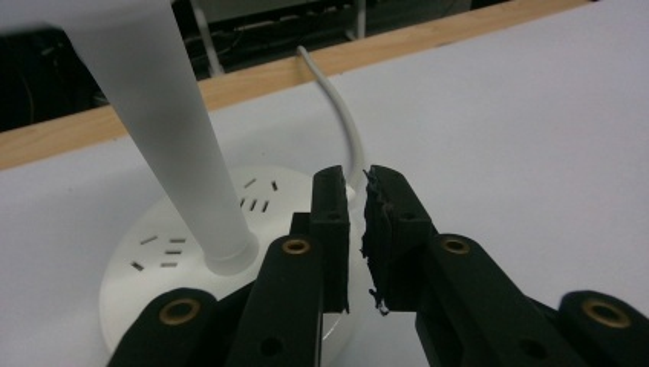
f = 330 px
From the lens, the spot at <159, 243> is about 15 cm away.
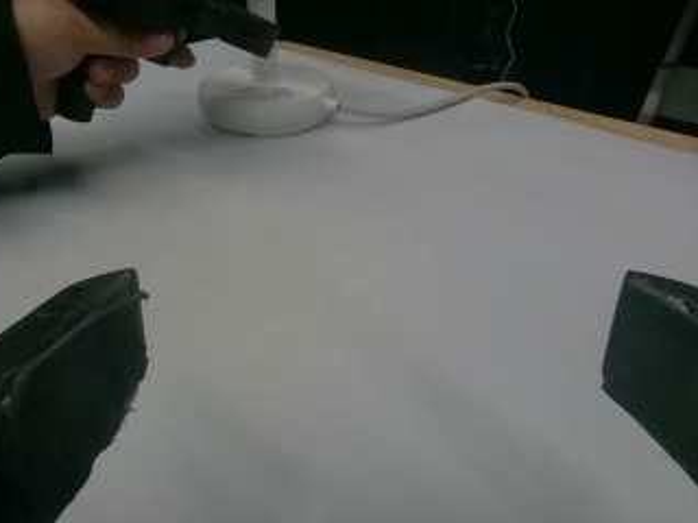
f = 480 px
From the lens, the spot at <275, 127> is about 37 cm away.
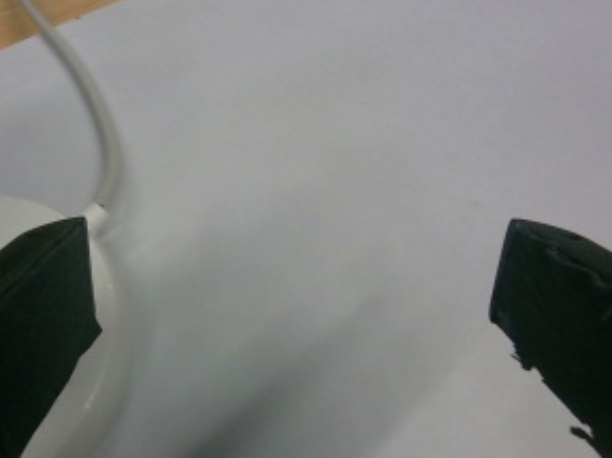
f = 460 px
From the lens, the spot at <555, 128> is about 27 cm away.
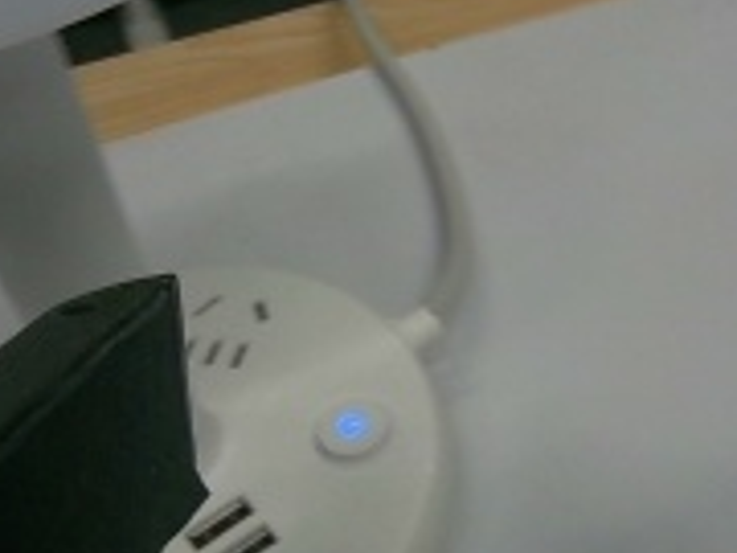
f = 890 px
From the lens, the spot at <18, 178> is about 13 cm away.
